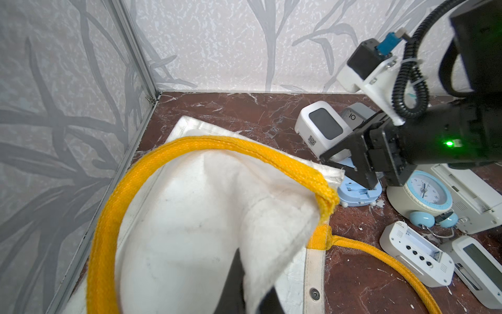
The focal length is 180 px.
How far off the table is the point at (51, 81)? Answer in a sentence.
Its height is 16.1 centimetres.
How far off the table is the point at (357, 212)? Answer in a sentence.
It's 0.0 centimetres up.
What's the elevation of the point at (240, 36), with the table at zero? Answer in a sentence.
Its height is 14.0 centimetres.
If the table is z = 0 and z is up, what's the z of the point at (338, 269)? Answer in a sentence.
It's 0.0 centimetres up.
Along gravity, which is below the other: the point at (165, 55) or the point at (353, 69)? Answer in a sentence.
The point at (165, 55) is lower.
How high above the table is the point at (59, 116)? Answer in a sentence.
It's 11.7 centimetres up.
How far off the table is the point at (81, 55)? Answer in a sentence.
It's 16.2 centimetres up.
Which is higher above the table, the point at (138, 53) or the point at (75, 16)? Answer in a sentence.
The point at (75, 16) is higher.
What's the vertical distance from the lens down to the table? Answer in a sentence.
The camera is at 33.4 centimetres.
